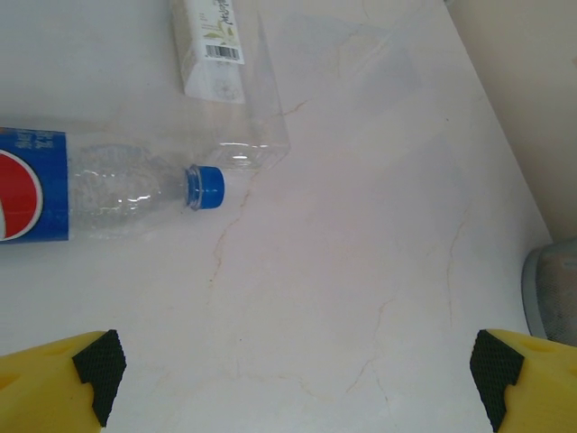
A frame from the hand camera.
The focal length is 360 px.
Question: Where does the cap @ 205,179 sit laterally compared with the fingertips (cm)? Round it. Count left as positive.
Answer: 6

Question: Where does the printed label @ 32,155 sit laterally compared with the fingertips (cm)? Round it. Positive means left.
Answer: 13

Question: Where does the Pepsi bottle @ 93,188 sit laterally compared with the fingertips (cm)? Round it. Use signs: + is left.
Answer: 11

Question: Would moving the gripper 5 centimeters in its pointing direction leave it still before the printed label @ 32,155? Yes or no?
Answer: Yes

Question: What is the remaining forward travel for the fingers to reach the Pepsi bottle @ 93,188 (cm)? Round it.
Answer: 11

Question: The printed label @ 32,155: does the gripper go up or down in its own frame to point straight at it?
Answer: up

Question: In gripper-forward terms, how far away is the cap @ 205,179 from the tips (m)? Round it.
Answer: 0.15

